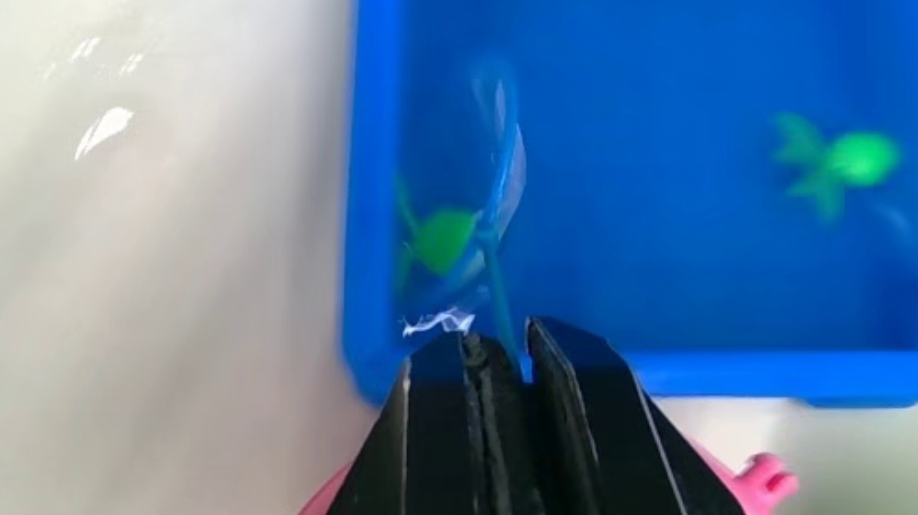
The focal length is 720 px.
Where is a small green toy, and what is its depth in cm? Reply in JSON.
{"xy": [860, 157], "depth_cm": 22.2}
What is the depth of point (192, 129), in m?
0.241
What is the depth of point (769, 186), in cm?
22.4
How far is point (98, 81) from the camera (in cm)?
24.2
